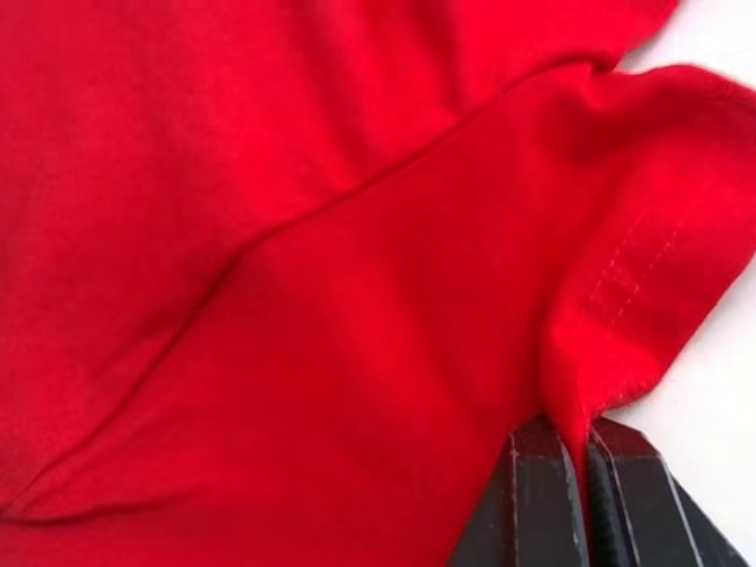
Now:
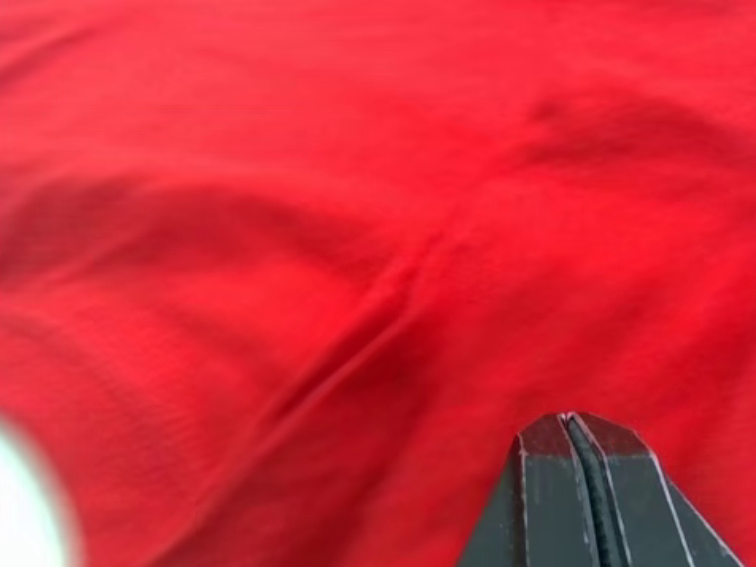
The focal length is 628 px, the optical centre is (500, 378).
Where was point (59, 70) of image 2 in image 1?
out of view
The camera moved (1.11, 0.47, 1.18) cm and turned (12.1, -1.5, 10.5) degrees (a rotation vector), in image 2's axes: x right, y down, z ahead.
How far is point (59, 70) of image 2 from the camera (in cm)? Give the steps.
Same point in image 1: out of view, so can't triangulate
Estimated depth ≈ 16.8 cm
